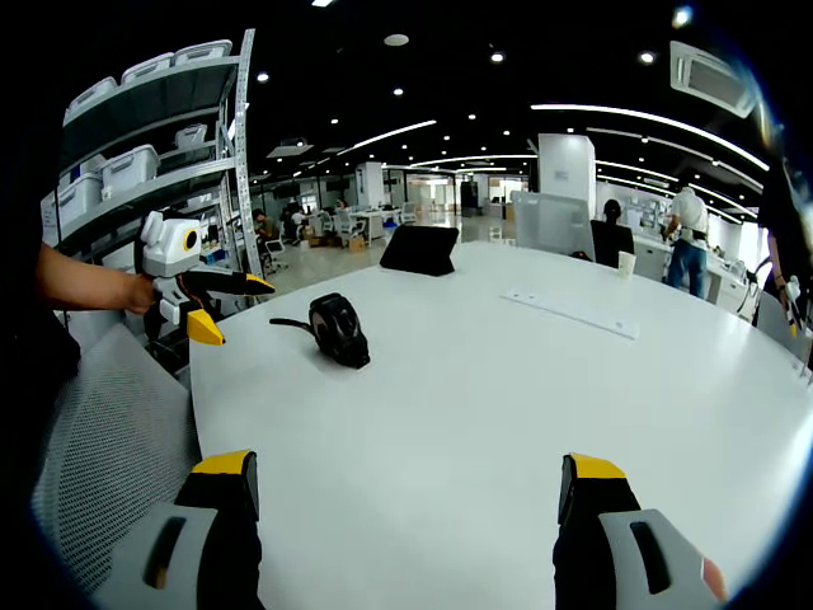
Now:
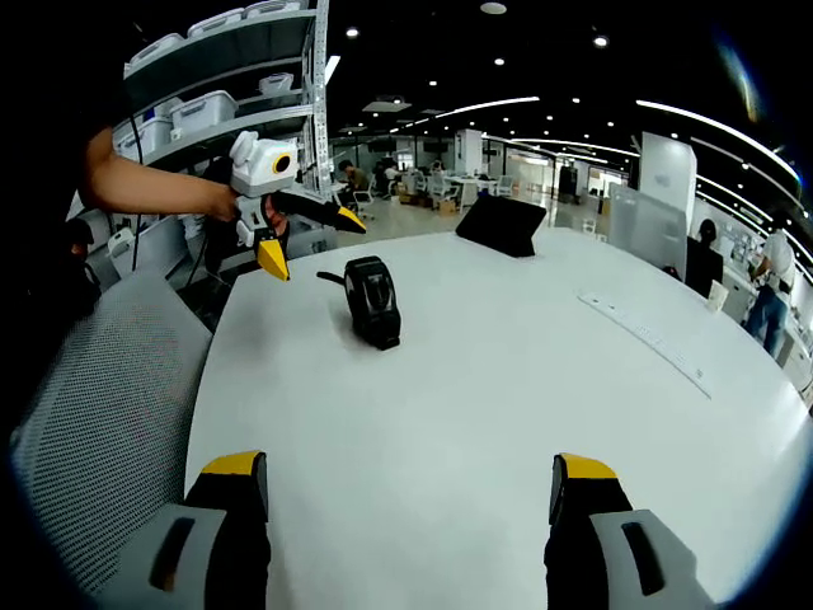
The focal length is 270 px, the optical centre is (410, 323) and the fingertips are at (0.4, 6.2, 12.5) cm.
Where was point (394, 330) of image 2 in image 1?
[364, 350]
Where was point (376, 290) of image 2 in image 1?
[346, 319]
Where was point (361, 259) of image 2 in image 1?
[325, 297]
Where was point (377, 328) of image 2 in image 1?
[350, 351]
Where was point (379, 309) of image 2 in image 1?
[349, 335]
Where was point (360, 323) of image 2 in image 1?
[332, 350]
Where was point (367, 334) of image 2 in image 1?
[342, 358]
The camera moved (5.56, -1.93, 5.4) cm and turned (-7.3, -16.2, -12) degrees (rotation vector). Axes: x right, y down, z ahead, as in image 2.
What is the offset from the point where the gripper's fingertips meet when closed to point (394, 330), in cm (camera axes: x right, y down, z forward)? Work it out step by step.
Match in image 1: (364, 350)
Lens distortion: small
With the camera's turn undone = (364, 350) rotated by (7.3, 16.2, 12) degrees = (440, 313)
Parallax in x = 440 − 394 = 46 px
Pixels from centre = 440 − 410 = 30 px
Depth = (focal length × move right − pixels from centre × move ahead) / parallax = (270 × 5.56 − 30 × 5.4) / 46 = (1501.2 − 162) / 46 = 1339.2 / 46 = 29.1 cm
Right of the camera = (x − centre x) × depth / focal length = (394 − 410) × 29.1 / 270 = -1.7 cm
Down from the camera = (y − centre y) × depth / focal length = (330 − 323) × 29.1 / 270 = 0.8 cm
From the fingertips = (right, down, depth) − fingertips = (-1.7, 0.8, 29.1) − (0.4, 6.2, 12.5) = (-2.1, -5.4, 16.6) cm
Between the fingers? no
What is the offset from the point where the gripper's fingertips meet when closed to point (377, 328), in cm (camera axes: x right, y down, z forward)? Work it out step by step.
Match in image 1: (350, 351)
Lens distortion: small
With the camera's turn undone = (350, 351) rotated by (7.3, 16.2, 12) degrees = (426, 311)
Parallax in x = 426 − 377 = 49 px
Pixels from centre = 426 − 410 = 16 px
Depth = (focal length × move right − pixels from centre × move ahead) / parallax = (270 × 5.56 − 16 × 5.4) / 49 = (1501.2 − 86.4) / 49 = 1414.8 / 49 = 28.9 cm
Right of the camera = (x − centre x) × depth / focal length = (377 − 410) × 28.9 / 270 = -3.5 cm
Down from the camera = (y − centre y) × depth / focal length = (328 − 323) × 28.9 / 270 = 0.5 cm
From the fingertips = (right, down, depth) − fingertips = (-3.5, 0.5, 28.9) − (0.4, 6.2, 12.5) = (-3.9, -5.7, 16.4) cm
Between the fingers? no
